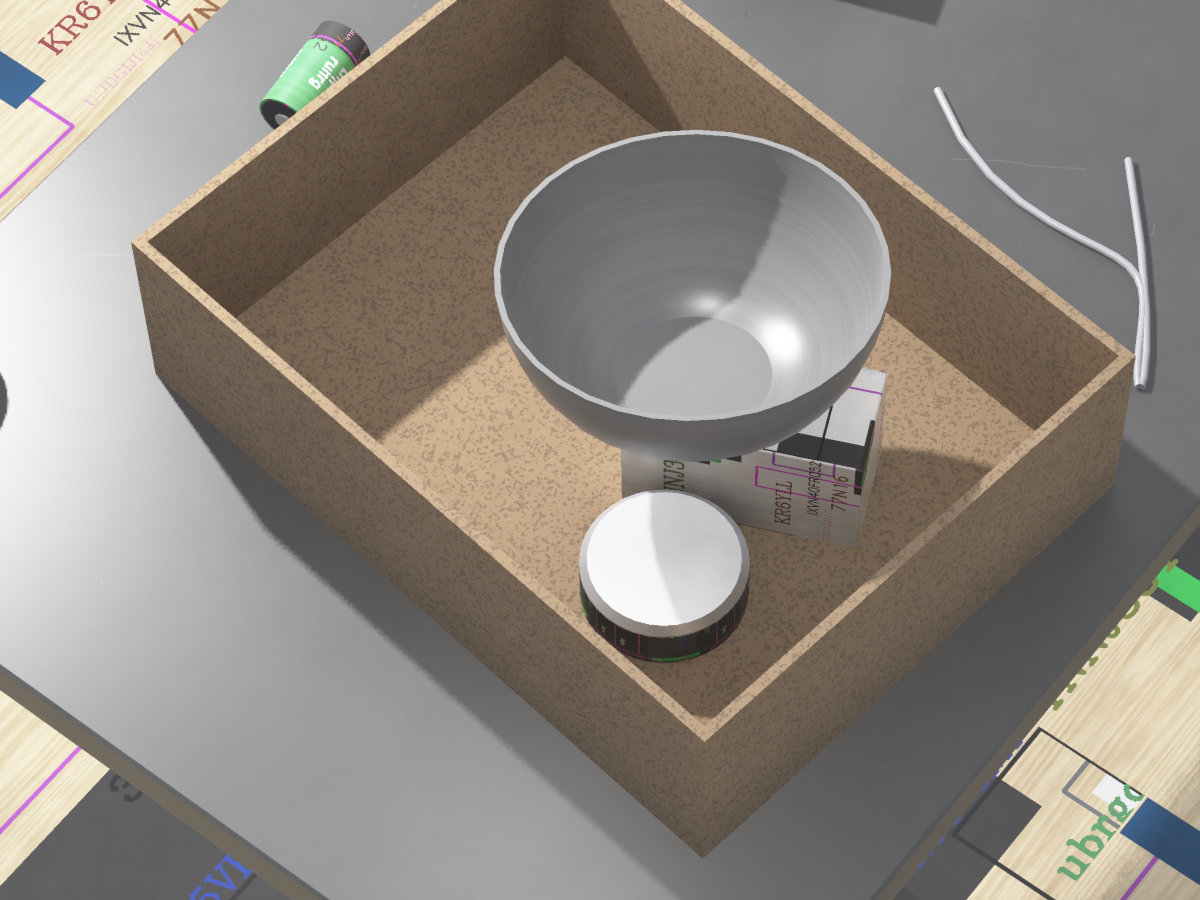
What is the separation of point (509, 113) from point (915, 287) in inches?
10.23

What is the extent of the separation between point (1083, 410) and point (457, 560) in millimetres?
312

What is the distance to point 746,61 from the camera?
217.4cm

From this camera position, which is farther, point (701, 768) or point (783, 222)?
point (783, 222)

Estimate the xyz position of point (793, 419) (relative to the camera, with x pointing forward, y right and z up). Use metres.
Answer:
(2.014, 0.092, 0.014)

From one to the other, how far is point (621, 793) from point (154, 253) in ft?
1.162

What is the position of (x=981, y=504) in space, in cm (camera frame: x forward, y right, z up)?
(204.4, 18.3, -2.6)

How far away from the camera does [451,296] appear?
7.352ft

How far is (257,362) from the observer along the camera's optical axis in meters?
2.093

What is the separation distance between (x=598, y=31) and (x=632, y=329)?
0.218 m

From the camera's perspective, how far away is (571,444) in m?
2.191

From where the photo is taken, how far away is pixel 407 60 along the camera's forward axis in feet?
7.214

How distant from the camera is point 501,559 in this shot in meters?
2.019

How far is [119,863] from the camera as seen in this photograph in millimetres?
3050

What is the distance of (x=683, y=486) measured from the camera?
2.145 m

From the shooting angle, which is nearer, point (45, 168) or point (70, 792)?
point (70, 792)

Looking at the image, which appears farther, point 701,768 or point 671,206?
point 671,206
